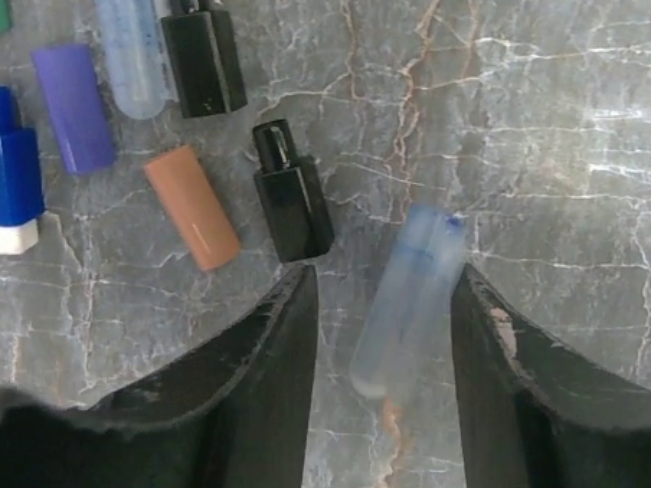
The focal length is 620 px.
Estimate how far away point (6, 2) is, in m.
0.146
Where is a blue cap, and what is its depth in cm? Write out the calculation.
Position in the image: (65, 72)
Edges: (59, 47), (89, 171)
Span in the image = √((89 − 59)² + (171 − 47)²) = 128 px
Actual span ≈ 3.0 cm
Depth = focal length × actual span / span in the image = 620 × 3.0 / 128 = 14.5 cm
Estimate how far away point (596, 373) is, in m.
0.085
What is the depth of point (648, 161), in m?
0.150
